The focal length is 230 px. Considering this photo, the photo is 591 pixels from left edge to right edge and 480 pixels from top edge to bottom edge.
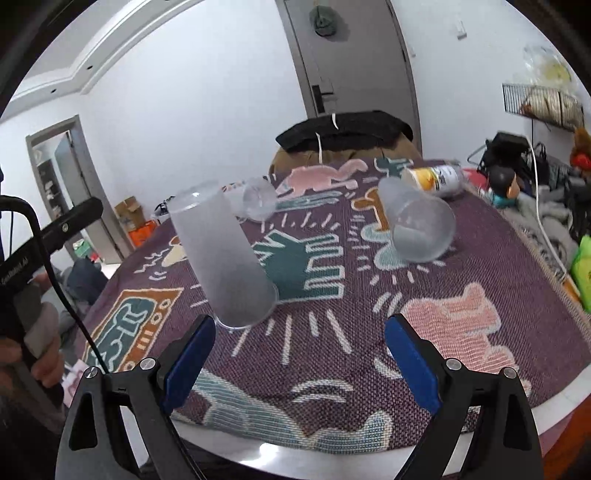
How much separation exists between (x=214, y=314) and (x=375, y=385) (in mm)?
208

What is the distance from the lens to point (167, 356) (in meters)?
0.07

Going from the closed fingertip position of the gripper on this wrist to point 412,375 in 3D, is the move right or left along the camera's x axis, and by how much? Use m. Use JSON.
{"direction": "right", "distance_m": 0.046}

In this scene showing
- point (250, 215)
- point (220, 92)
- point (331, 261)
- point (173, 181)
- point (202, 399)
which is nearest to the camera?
point (202, 399)

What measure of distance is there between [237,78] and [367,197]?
172.0 cm

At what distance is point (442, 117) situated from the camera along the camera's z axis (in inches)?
41.03

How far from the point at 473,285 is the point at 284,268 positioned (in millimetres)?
247

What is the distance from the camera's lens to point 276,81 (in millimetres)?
1392

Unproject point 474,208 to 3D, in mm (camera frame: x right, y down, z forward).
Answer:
(320, -82, 318)

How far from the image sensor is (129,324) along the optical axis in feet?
0.93

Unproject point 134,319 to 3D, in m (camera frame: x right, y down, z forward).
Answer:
(-0.268, 0.108, 0.290)

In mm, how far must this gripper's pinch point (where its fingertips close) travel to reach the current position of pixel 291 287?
153

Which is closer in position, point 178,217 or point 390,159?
point 178,217

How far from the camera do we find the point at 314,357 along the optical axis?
7.75 inches

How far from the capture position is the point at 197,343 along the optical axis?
0.284 feet

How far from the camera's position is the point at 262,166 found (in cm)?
184.5

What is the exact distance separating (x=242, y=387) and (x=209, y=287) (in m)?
0.11

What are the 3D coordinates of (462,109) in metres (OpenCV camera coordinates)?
(0.863, -0.758, 0.781)

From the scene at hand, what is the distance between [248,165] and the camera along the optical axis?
1849 mm

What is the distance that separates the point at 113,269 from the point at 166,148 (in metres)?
1.78

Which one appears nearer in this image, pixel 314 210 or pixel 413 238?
pixel 413 238

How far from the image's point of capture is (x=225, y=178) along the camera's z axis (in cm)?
194.1

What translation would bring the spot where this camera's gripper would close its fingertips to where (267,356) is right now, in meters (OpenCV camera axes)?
(-0.032, 0.065, 0.078)

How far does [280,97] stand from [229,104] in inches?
16.94

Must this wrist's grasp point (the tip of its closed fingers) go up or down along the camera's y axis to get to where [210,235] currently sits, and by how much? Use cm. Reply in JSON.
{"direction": "up", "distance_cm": 5.3}

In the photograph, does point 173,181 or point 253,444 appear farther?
point 173,181

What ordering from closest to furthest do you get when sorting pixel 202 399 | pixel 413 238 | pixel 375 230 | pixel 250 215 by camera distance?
pixel 202 399 < pixel 413 238 < pixel 375 230 < pixel 250 215
